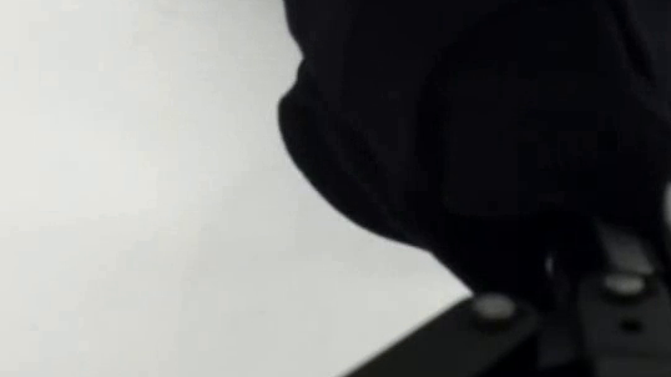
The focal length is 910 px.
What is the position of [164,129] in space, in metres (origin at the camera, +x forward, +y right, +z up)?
(0.511, -0.091, 0.033)

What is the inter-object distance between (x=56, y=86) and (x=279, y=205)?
14.1cm

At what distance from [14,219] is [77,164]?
0.161 feet

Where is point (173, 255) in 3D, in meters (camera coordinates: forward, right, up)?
(0.558, -0.093, -0.039)

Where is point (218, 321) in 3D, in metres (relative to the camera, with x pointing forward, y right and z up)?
(0.592, -0.071, -0.083)

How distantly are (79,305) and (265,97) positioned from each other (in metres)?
0.171

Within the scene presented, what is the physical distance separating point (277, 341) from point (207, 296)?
61 mm

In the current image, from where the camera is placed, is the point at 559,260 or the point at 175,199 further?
the point at 175,199

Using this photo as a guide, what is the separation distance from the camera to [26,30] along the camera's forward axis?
18.45 inches

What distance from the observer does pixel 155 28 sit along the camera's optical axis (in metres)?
0.479

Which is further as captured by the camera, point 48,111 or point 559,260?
point 48,111

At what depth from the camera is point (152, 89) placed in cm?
49.7

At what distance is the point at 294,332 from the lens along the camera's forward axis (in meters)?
0.610

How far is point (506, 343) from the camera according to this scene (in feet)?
0.370

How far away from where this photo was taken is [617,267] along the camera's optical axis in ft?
0.439

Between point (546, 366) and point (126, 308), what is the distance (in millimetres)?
482

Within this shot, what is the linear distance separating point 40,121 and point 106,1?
0.247ft

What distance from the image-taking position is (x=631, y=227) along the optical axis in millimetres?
148

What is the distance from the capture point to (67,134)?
0.504 m

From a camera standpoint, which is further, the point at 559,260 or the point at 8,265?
the point at 8,265

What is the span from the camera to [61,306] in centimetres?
56.6
